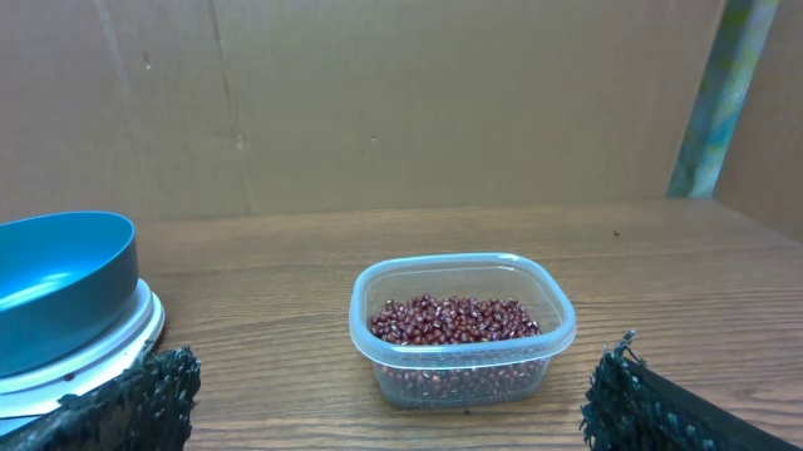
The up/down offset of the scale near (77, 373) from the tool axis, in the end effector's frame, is 15.9cm down.
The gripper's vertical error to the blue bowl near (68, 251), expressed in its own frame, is 11.2cm down.
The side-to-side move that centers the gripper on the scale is 24.4cm to the left.
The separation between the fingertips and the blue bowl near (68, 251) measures 42.7cm.
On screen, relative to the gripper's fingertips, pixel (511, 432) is lower.
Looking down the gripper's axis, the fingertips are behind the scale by 15.7cm.
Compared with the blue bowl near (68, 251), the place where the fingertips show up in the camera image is lower.
